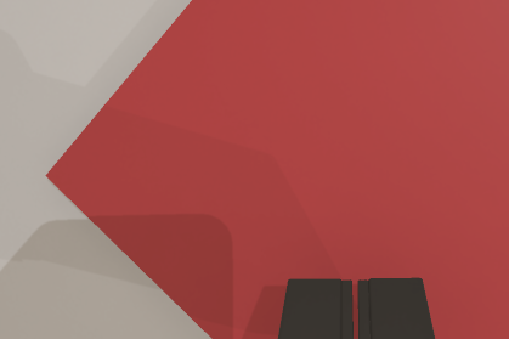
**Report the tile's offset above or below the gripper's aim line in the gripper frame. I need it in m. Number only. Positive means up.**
0.024

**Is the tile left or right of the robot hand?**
right

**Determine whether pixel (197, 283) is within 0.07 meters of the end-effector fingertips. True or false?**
True

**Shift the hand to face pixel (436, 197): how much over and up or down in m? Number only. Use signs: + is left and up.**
(-0.014, 0.012)

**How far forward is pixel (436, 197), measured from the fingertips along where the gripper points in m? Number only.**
0.018

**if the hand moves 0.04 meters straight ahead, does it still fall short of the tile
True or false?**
False

